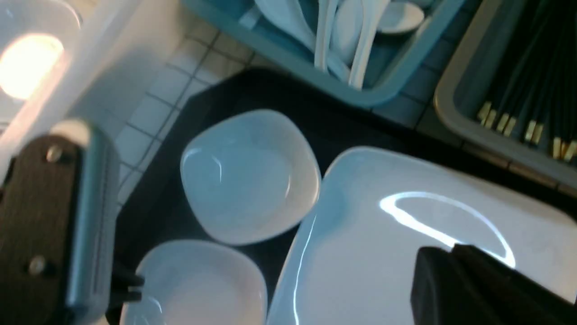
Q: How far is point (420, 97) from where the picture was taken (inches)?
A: 16 in
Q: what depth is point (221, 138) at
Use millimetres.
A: 404 mm
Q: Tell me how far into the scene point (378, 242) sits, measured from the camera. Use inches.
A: 15 in
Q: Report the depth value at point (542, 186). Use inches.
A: 15 in
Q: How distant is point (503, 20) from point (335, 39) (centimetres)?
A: 17 cm
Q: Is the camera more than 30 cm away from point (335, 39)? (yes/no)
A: yes
